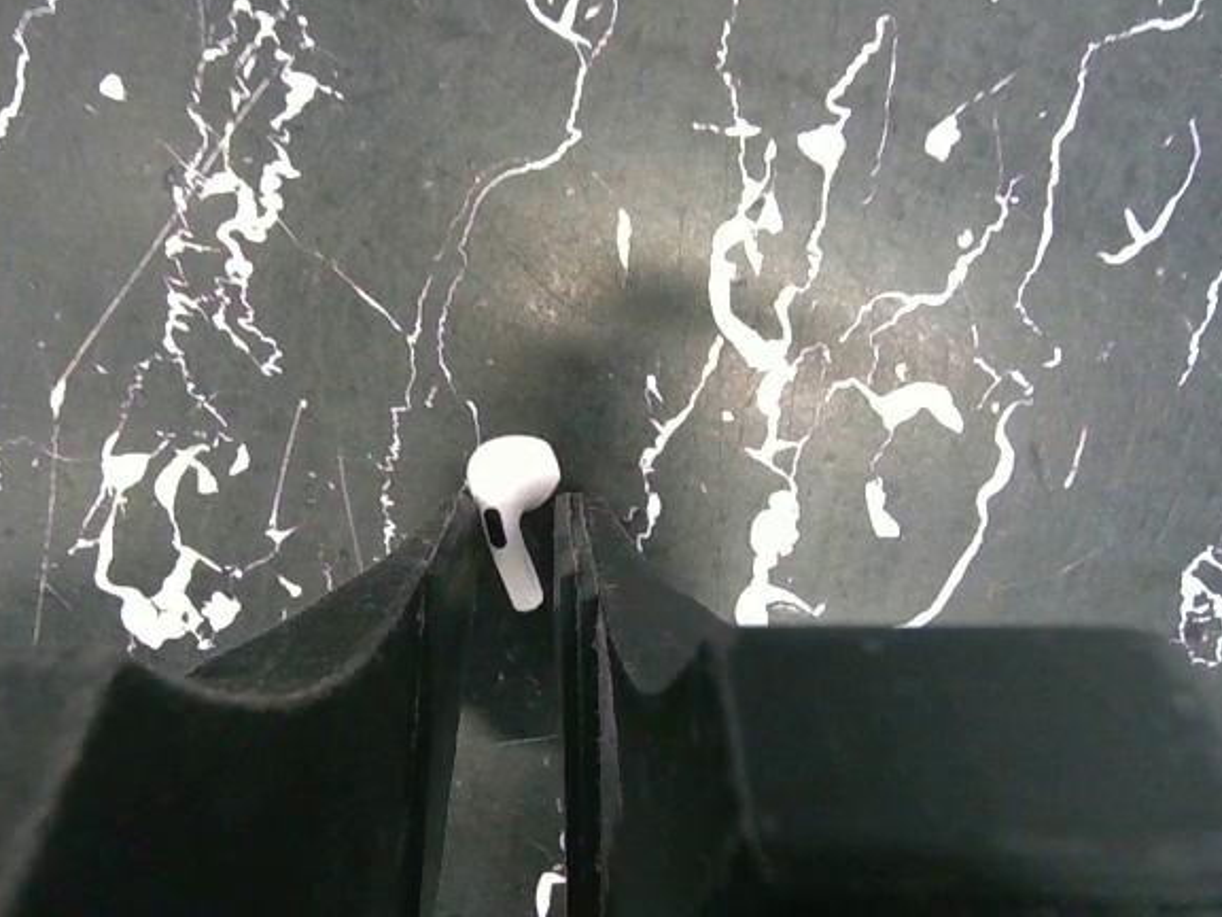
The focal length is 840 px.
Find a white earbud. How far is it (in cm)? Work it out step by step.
Location: (512, 470)
Opposite edges: (513, 436), (513, 603)
Span in the image = 603 - 436 = 167 px
Actual span: about 3.2 cm
Distance = focal length * actual span / span in the image = 840 * 3.2 / 167 = 16.1 cm
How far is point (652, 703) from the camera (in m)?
0.046
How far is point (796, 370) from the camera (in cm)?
15.4
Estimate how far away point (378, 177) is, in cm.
15.6
